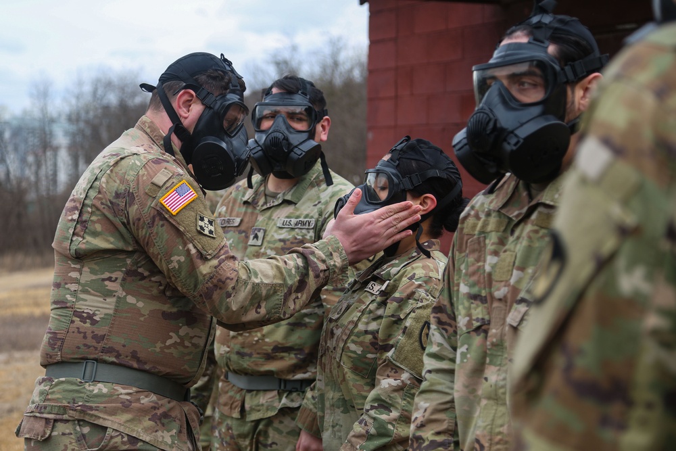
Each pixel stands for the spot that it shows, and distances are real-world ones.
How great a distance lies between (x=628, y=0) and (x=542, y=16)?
3380 millimetres

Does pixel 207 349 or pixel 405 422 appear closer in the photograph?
pixel 405 422

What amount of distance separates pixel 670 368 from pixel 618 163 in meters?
0.25

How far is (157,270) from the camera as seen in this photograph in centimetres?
271

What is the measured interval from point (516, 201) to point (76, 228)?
167 cm

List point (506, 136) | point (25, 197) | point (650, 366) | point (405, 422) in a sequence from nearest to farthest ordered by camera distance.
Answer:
point (650, 366), point (506, 136), point (405, 422), point (25, 197)

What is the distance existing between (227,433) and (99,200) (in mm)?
1602

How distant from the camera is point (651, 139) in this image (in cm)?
81

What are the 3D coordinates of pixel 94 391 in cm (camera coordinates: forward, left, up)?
(257, 92, -63)

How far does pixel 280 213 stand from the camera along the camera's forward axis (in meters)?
3.72

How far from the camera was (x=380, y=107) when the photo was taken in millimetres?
5949

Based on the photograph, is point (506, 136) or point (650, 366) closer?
point (650, 366)

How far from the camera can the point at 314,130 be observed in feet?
12.9

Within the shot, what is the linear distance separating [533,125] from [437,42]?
394cm

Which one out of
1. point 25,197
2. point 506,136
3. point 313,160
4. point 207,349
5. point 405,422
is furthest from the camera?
point 25,197

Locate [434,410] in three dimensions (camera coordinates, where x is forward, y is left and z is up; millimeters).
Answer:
(2027, -288, -551)

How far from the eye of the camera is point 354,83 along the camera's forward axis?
22.7m

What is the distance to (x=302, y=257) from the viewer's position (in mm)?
2906

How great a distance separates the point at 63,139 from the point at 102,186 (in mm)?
23724

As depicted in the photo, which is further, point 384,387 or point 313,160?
point 313,160

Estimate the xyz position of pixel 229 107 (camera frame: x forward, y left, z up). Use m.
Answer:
(2.96, 0.47, 0.52)

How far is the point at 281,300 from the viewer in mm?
2799

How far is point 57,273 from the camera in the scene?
2.70 m
